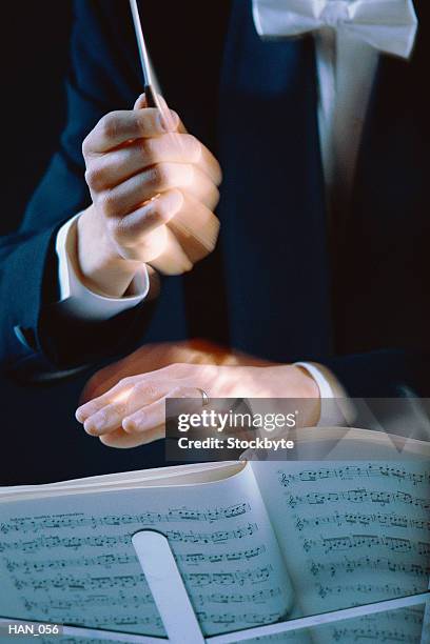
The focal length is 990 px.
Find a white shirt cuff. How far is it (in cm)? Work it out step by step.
Location: (83, 294)
Edge pixels: (56, 250), (121, 312)
Apparent span = √((121 - 56)² + (312 - 250)²) = 90 px
Real span ≈ 7.5 cm
Distance from the camera = focal length · real span / apparent span = 990 · 7.5 / 90 = 82.5 cm
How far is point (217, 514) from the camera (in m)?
0.80
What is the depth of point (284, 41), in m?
0.83
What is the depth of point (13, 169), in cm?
82.2
